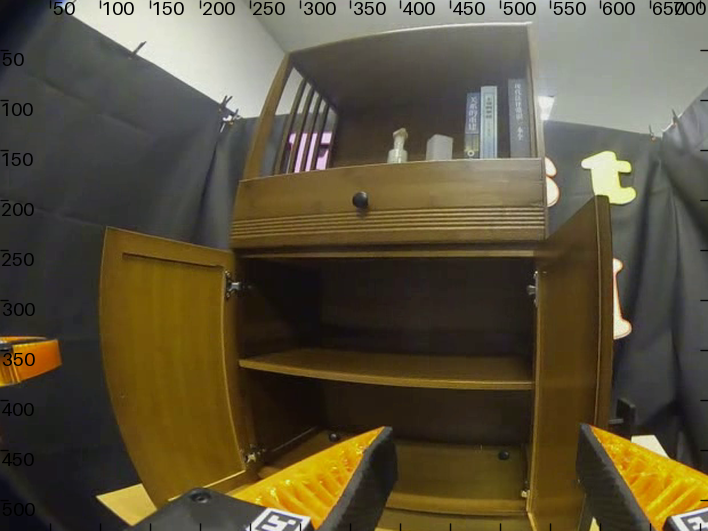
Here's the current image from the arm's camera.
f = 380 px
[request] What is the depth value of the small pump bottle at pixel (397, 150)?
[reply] 32.8 in.
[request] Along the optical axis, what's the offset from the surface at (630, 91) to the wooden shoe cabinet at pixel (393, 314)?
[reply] -9.6 in.
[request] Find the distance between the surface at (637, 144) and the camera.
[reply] 43.5 in.
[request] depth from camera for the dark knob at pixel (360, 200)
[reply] 22.4 in.
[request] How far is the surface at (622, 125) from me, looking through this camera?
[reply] 45.7 in.
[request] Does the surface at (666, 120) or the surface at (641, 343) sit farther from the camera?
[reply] The surface at (666, 120).
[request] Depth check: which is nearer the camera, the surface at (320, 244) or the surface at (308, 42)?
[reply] The surface at (320, 244).
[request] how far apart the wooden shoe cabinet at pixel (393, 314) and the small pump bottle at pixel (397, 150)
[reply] 17.8 in.
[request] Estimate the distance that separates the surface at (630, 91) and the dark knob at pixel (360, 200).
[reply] 60.7 in.
